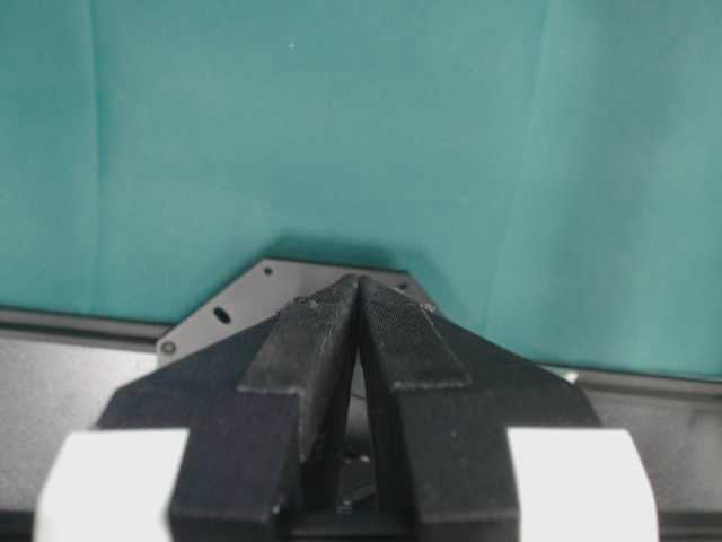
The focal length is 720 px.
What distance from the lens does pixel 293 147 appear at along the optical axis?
42.1cm

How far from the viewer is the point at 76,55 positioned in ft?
1.32

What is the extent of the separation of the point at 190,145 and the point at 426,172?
14.0 cm

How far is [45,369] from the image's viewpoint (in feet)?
1.55

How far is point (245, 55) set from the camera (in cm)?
40.3

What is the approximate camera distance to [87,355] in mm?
469

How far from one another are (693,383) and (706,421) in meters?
0.03

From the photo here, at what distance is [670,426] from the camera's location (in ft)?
1.58

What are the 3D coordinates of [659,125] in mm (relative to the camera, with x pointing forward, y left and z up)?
(415, -180, 81)

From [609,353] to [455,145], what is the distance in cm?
17.2

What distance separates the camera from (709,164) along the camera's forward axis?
422 millimetres

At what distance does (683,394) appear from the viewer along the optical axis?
47.2 cm

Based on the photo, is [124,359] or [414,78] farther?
[124,359]

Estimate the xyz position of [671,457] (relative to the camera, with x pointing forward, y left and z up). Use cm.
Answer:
(49.1, -22.2, -13.2)

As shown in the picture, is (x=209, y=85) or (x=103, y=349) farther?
(x=103, y=349)

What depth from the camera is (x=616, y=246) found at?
44.0 centimetres

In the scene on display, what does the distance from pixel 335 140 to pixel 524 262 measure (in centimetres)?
13.8

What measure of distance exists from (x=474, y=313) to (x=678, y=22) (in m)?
0.20

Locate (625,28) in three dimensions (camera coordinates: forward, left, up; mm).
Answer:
(397, -154, 132)

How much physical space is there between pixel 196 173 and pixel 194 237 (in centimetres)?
4.0

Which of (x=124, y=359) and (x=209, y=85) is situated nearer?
(x=209, y=85)
